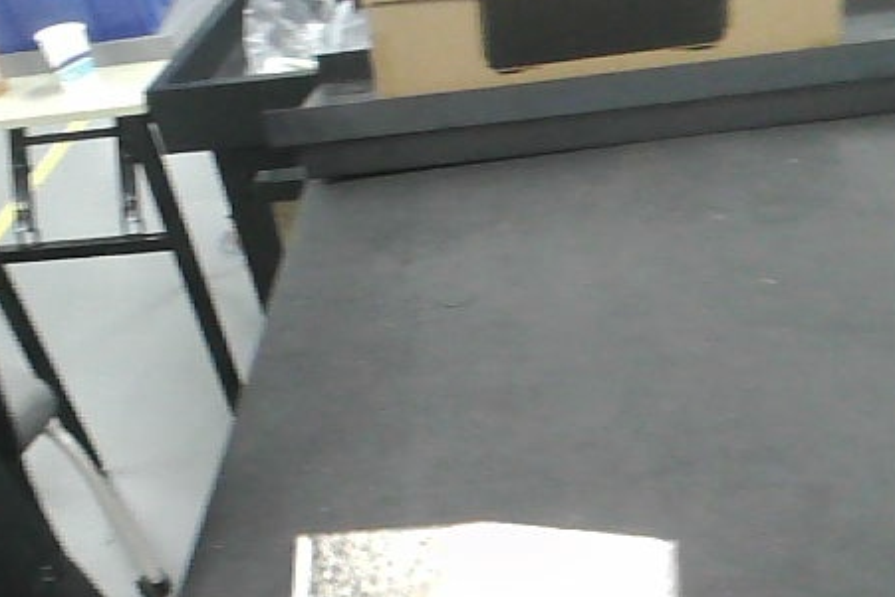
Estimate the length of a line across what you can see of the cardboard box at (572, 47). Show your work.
True size: about 41.3 cm
Edge pixels: (374, 47), (812, 47)
Apparent size = 812 - 374 = 438 px
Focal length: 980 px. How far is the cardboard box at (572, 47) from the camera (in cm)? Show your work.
Depth = focal length * true size / apparent size = 980 * 41.3 / 438 = 92.4 cm
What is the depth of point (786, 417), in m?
0.657
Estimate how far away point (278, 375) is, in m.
0.793
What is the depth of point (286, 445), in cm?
69.7
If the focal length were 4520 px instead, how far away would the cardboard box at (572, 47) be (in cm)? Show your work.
Depth = focal length * true size / apparent size = 4520 * 41.3 / 438 = 426.2 cm
